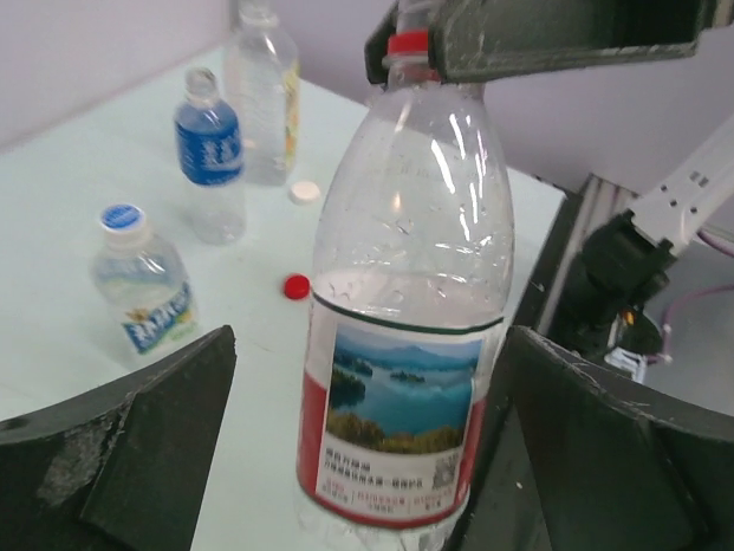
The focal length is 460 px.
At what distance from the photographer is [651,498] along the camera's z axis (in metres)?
0.070

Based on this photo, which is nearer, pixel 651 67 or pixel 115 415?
pixel 115 415

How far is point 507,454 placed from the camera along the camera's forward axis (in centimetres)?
45.7

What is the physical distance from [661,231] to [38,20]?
79.0 cm

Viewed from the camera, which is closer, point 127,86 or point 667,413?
point 667,413

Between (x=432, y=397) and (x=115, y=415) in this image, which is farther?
(x=432, y=397)

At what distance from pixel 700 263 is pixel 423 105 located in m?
0.742

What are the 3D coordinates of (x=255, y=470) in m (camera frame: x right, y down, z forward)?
(-0.101, 0.177, 0.417)

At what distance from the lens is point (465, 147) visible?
0.129 m

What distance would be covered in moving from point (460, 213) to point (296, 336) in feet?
1.332

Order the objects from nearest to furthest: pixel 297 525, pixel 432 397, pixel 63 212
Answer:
pixel 432 397, pixel 297 525, pixel 63 212

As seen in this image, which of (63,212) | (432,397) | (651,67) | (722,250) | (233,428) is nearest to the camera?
(432,397)

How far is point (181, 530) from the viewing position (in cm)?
10.7

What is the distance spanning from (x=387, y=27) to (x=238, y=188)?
0.434 metres

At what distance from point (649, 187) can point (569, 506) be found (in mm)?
802

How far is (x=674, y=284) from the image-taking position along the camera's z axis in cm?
64.3

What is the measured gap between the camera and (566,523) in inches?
3.99

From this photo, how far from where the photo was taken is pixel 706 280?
65.8 cm

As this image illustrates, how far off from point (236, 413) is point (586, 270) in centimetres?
40.7

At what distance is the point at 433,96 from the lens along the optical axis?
0.404 feet

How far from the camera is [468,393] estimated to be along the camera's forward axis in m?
0.123

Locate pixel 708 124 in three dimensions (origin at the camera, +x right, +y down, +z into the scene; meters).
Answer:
(0.495, -0.219, 0.657)

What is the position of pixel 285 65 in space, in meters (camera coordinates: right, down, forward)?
(-0.098, -0.251, 0.555)
